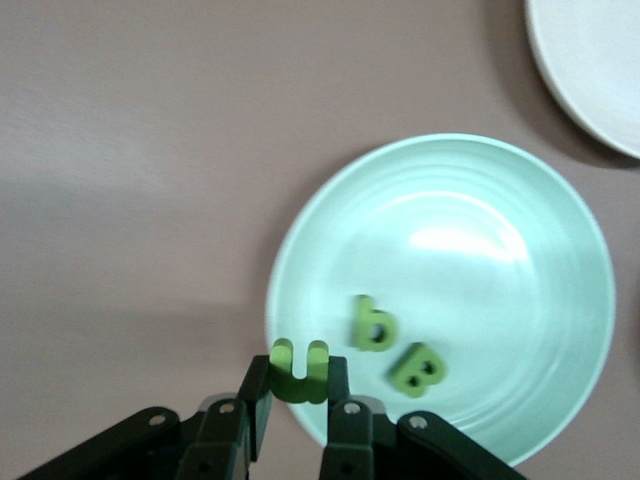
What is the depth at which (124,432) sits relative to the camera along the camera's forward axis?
0.103 metres

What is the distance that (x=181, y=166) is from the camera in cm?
22.1

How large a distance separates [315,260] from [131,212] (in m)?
0.109

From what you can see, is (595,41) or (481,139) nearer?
(481,139)

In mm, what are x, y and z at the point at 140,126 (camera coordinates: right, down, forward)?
(-103, -66, 217)

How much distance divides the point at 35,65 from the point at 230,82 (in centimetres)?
10.5

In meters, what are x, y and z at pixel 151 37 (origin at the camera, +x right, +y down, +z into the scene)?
(-0.096, -0.115, 0.214)

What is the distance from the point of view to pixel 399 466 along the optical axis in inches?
4.20

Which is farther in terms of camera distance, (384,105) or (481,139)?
(384,105)

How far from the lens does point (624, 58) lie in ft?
0.773

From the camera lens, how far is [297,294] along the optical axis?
0.219m

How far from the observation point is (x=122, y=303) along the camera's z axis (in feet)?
0.733

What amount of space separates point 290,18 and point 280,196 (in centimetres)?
10.2

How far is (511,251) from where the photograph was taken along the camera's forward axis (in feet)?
0.779

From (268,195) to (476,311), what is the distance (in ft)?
0.479

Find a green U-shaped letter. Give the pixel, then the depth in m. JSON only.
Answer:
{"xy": [300, 389], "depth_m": 0.143}

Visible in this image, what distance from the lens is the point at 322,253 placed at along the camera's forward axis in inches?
8.76
